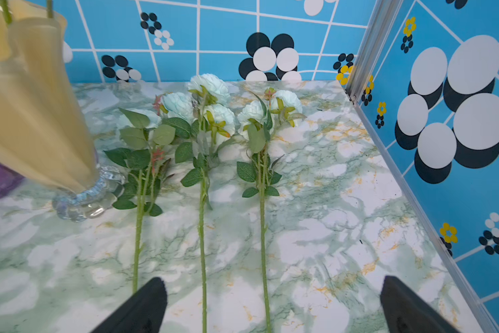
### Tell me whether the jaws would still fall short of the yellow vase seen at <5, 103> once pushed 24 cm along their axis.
No

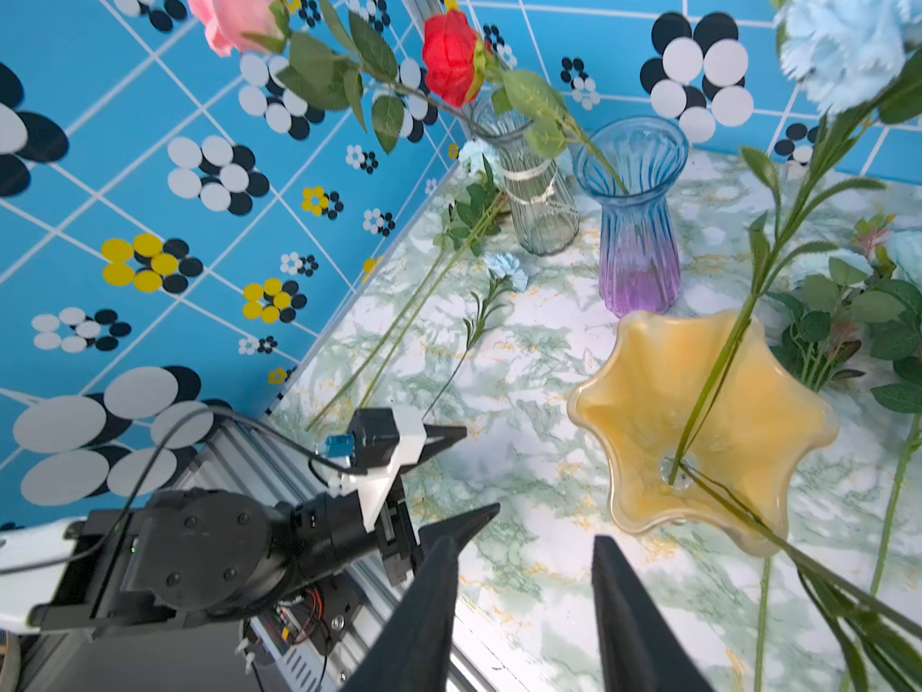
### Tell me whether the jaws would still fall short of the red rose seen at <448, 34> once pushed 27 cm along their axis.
Yes

